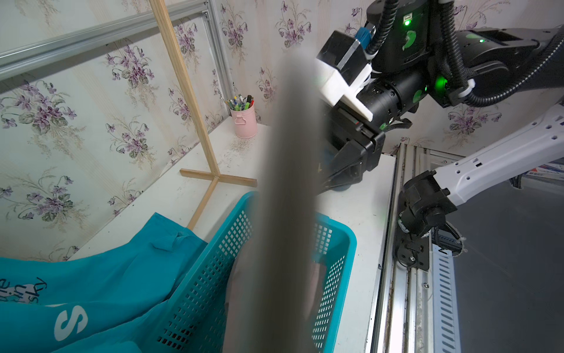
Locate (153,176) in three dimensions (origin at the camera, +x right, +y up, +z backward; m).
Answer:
(-0.442, -0.009, -0.699)

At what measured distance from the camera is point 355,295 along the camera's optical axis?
41.6cm

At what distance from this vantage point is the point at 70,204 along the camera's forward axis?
51.2cm

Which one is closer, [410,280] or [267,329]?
[267,329]

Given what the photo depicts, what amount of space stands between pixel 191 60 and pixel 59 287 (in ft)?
2.264

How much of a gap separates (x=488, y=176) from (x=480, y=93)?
0.201m

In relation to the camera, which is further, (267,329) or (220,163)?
(220,163)

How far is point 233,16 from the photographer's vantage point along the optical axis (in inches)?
27.33

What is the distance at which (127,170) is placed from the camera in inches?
24.35

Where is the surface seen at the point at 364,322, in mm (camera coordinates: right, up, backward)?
(167, -270, -385)

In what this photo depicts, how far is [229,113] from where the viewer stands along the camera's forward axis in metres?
0.959

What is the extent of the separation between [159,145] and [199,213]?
1.009ft

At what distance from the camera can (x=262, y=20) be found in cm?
66.2

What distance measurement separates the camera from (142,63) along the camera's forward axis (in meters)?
0.587

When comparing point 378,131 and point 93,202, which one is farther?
point 93,202

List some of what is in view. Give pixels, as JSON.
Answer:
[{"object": "grey band", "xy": [287, 214]}]

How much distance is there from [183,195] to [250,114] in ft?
1.151

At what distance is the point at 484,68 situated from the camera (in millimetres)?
206
